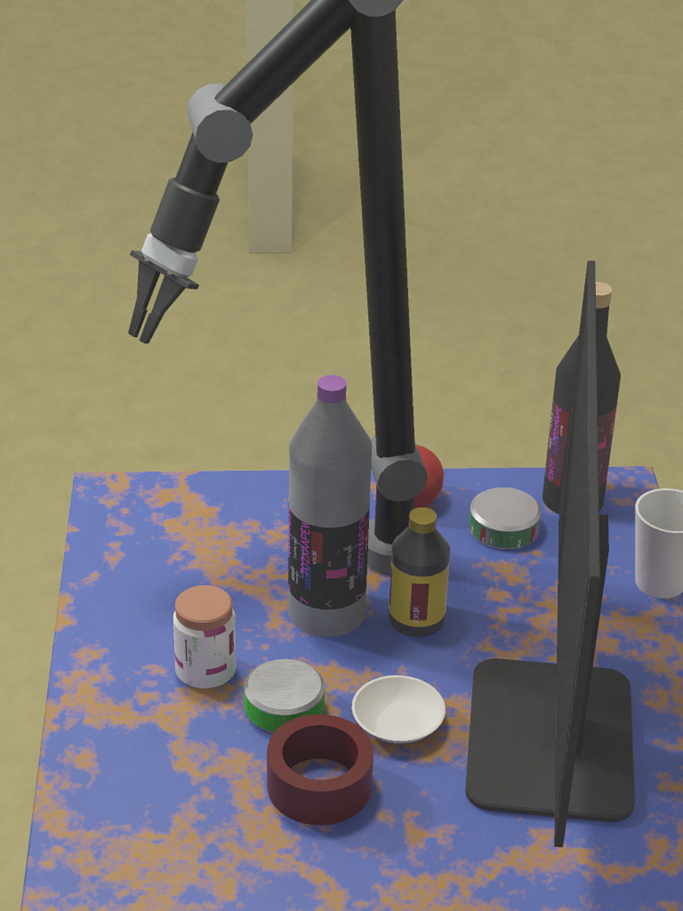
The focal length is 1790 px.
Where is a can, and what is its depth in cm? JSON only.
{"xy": [283, 693], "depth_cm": 187.6}
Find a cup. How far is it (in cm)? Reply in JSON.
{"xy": [660, 543], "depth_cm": 201.2}
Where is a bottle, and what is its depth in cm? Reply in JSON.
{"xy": [328, 515], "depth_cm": 190.1}
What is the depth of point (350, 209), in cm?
479.4
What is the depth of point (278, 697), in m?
1.87
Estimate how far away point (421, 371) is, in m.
4.16
